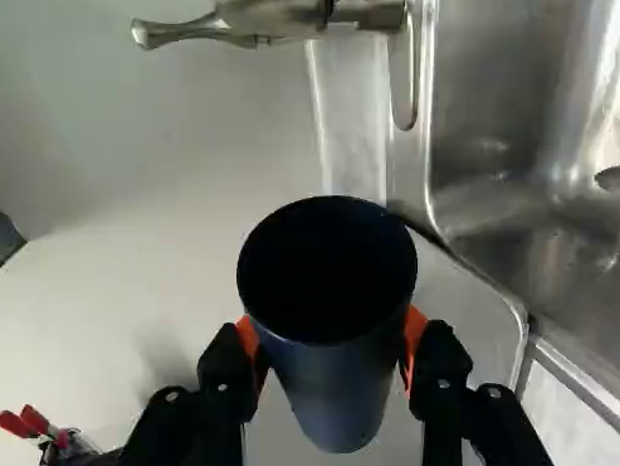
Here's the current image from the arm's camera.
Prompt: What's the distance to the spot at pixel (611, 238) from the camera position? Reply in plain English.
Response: It's about 12.5 inches away.

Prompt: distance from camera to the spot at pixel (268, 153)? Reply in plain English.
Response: Roughly 18.7 inches.

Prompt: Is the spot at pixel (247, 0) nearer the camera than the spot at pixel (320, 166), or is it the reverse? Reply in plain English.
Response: The spot at pixel (247, 0) is nearer the lens.

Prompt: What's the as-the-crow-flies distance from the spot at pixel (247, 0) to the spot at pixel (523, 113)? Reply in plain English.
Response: Somewhere around 14.5 inches.

